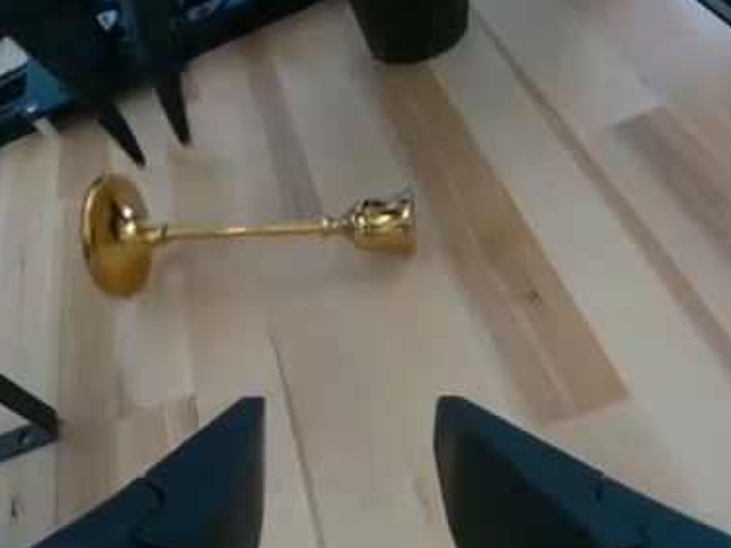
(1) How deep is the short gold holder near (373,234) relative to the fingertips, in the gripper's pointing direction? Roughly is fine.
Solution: 22 cm.
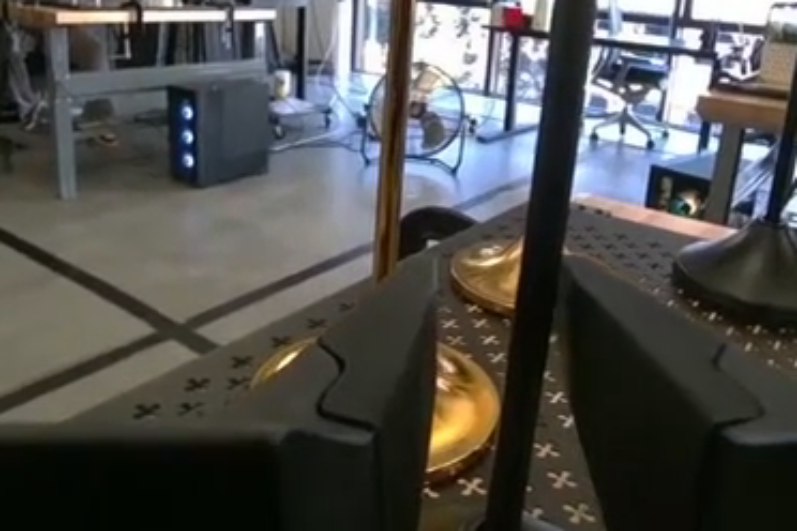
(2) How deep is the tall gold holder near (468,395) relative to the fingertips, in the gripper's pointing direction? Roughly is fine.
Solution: 6 cm.
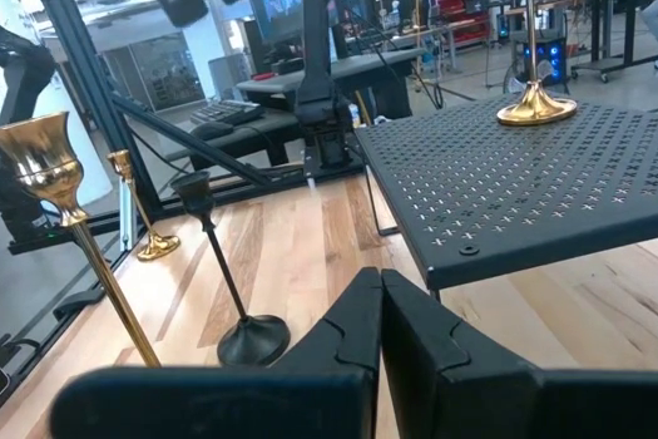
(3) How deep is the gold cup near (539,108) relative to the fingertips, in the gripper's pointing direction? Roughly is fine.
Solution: 28 cm.
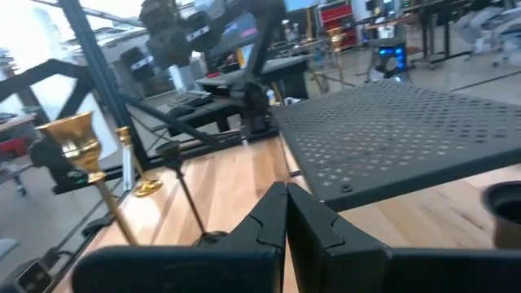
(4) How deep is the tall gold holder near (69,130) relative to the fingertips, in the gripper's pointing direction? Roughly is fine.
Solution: 6 cm.
